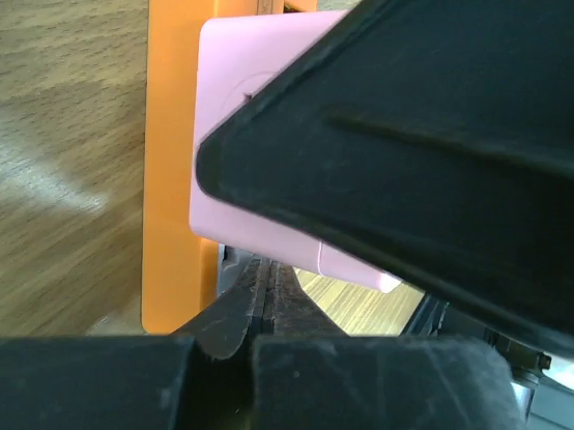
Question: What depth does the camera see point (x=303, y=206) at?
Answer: Somewhere near 80 mm.

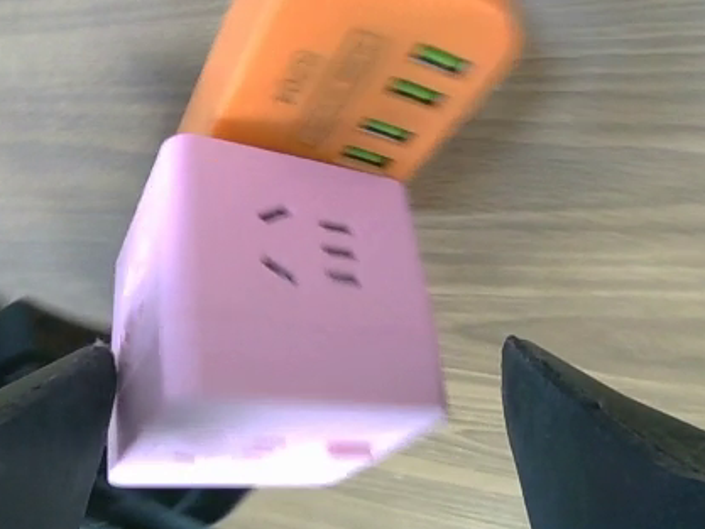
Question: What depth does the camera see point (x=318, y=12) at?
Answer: Somewhere near 113 mm.

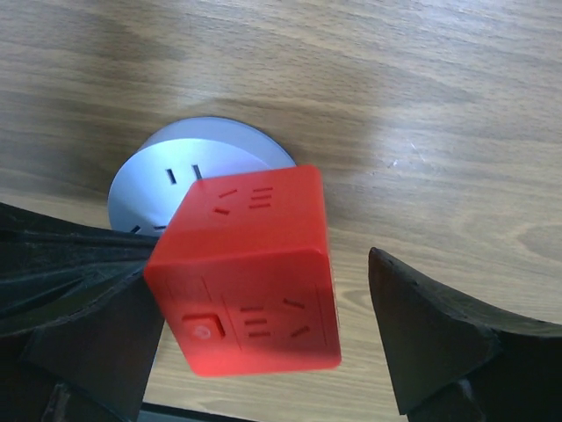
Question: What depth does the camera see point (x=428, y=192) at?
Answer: Somewhere near 185 mm.

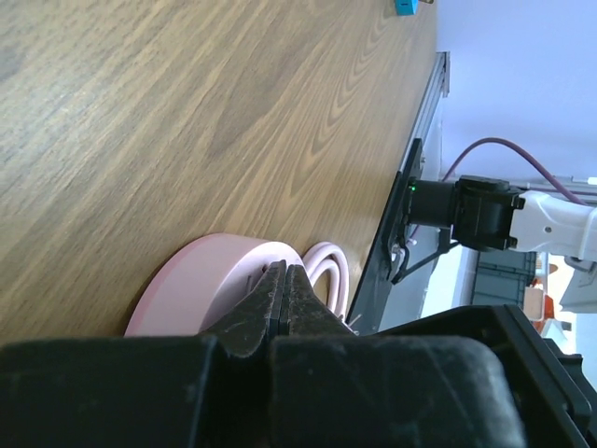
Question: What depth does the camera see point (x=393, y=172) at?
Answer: Somewhere near 445 mm.

